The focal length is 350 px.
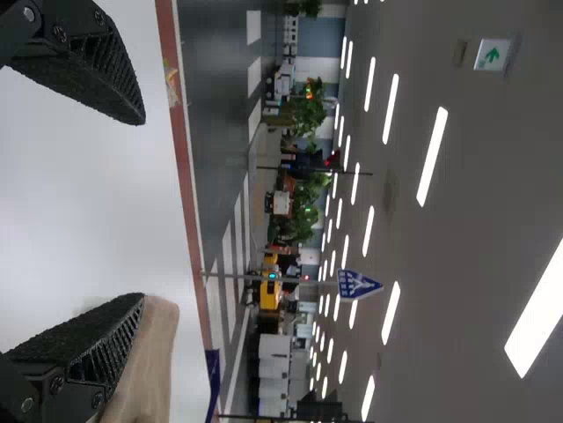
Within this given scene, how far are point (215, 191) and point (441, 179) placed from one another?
275.5 centimetres

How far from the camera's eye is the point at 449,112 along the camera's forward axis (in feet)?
12.890

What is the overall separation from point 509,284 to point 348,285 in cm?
148.7

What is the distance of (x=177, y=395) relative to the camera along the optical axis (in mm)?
736

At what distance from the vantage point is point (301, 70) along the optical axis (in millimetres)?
13315

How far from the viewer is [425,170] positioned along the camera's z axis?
4.425m

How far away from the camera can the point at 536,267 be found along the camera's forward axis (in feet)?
7.917

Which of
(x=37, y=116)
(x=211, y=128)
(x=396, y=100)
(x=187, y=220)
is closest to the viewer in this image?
(x=37, y=116)

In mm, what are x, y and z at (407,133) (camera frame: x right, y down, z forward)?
(1981, -1165, 5382)

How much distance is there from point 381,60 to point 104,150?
7.957 m

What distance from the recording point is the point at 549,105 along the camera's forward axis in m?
2.342

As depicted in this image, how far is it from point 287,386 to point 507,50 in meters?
8.736

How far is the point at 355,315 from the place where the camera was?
7.958 m

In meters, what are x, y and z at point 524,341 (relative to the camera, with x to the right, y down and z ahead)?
(1.747, 0.955, 2.449)

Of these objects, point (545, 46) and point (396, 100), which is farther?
point (396, 100)

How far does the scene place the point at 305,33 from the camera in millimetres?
13090

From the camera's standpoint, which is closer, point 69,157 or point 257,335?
point 69,157

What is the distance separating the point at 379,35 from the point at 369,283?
618.6 centimetres

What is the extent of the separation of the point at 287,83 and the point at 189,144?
263.25 inches

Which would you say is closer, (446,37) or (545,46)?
(545,46)

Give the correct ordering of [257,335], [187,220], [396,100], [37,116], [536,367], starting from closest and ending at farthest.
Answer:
[37,116], [536,367], [187,220], [396,100], [257,335]

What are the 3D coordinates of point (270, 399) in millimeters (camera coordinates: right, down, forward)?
(-271, 4992, 8953)

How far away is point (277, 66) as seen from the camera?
468.21 inches
